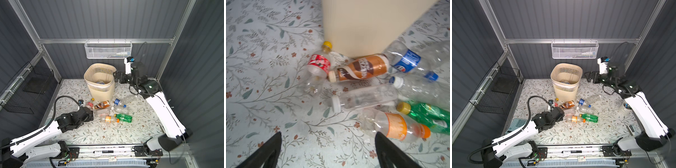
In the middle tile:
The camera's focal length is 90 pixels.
sideways and up-down end effector shift to the brown-labelled bottle at x=365, y=67 (millimetres; count right and down as positive): [101, -13]
gap fingertips the orange-labelled bottle at x=395, y=126 (millimetres): 190
camera depth of the brown-labelled bottle at x=365, y=67 (millimetres): 247
L/R of the green bottle at x=438, y=117 w.r.t. gripper: right
the green bottle at x=438, y=117 approach depth from the gripper tips (millimetres): 119
